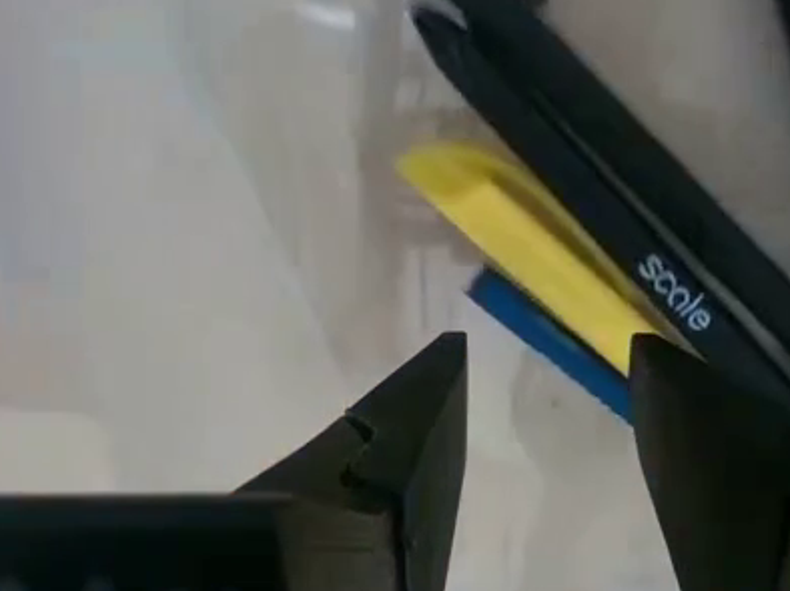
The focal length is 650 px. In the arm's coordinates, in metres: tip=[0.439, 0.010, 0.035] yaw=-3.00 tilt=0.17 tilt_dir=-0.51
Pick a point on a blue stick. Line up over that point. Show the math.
Blue stick: at (548, 347)
Spot straight below the gripper: (560, 312)
Gap right in the image ≈ -0.002 m
Gap up in the image ≈ -0.009 m
Image right, in the arm's axes = (cos(yaw), sin(yaw)) = (cos(-3.00), sin(-3.00)) = (-0.990, -0.141)
Image up, in the arm's axes = (-sin(yaw), cos(yaw)) = (0.141, -0.990)
Move = gap right × image right + gap up × image up = -0.002 × (-0.990, -0.141) + (-0.009) × (0.141, -0.990) = (0.001, 0.009) m
New position = tip + move = (0.439, 0.010) + (0.001, 0.009) = (0.440, 0.019) m
Length of the move = √(0.001² + 0.009²) = 0.009 m
Lined up to begin with (within 0.02 m)? 0.009 < 0.02, so yes
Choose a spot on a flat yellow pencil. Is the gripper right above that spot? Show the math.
Flat yellow pencil: at (510, 233)
Spot straight below the gripper: (560, 312)
Gap right in the image ≈ -0.010 m
Gap up in the image ≈ 0.017 m
Image right, in the arm's axes = (cos(yaw), sin(yaw)) = (cos(-3.00), sin(-3.00)) = (-0.990, -0.141)
Image up, in the arm's axes = (-sin(yaw), cos(yaw)) = (0.141, -0.990)
Move = gap right × image right + gap up × image up = -0.010 × (-0.990, -0.141) + 0.017 × (0.141, -0.990) = (0.012, -0.015) m
New position = tip + move = (0.439, 0.010) + (0.012, -0.015) = (0.451, -0.005) m
Length of the move = √(0.012² + (-0.015)²) = 0.019 m
Lined up (within 0.02 m)? 0.019 < 0.02, so yes
